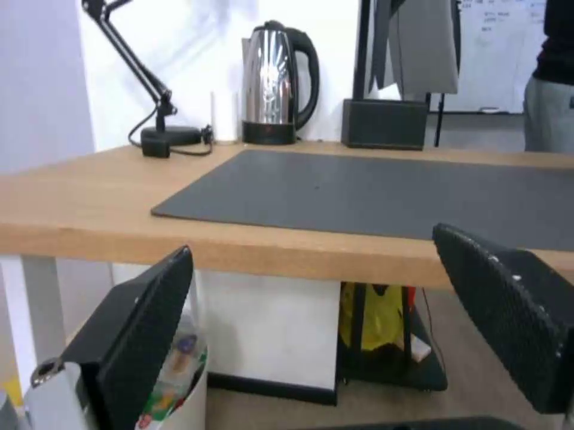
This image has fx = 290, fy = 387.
point (x=321, y=20) observed depth ... 0.81 meters
point (x=488, y=84) observed depth ... 2.45 meters
point (x=503, y=106) observed depth ... 2.47 meters
point (x=336, y=175) observed depth ... 0.44 meters
point (x=521, y=409) observed depth ... 1.17 meters
point (x=144, y=182) observed depth ... 0.38 meters
